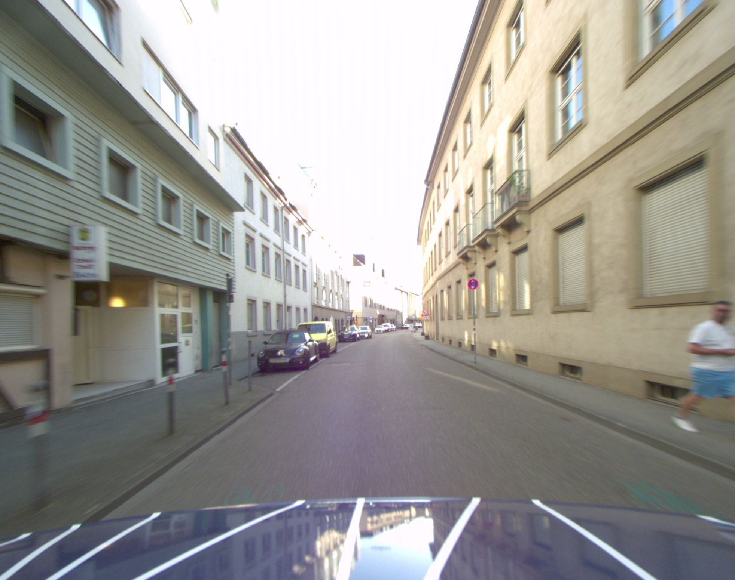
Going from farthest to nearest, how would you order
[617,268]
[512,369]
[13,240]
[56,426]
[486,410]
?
1. [512,369]
2. [486,410]
3. [617,268]
4. [56,426]
5. [13,240]

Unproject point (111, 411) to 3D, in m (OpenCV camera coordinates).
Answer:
(-5.36, 2.55, 6.76)

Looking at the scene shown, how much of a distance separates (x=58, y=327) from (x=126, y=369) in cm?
317

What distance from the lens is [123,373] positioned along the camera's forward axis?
28.7 ft

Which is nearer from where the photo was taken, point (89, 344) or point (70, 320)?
point (70, 320)

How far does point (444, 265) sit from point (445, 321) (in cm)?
392

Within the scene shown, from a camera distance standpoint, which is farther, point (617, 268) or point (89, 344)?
point (89, 344)

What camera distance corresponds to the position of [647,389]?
5.96 metres

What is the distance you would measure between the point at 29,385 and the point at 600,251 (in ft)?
36.1

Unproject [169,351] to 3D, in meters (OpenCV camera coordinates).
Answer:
(-5.89, 1.85, 9.86)

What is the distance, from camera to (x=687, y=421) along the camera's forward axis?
4.12 m

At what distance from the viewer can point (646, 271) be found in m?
6.31

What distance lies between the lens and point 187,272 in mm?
10310

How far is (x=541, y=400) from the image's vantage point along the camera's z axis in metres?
8.50

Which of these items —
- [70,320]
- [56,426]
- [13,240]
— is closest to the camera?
[13,240]

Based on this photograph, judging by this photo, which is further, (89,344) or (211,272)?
(211,272)

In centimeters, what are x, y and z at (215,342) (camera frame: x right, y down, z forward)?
(-598, 211, 1310)

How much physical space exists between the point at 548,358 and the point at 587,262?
2.96 metres

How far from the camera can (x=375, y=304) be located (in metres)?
74.3

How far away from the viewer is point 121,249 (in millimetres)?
7539

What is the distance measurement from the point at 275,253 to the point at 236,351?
25.2 ft

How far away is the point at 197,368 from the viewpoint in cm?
1150

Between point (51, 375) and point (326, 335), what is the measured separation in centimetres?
1199
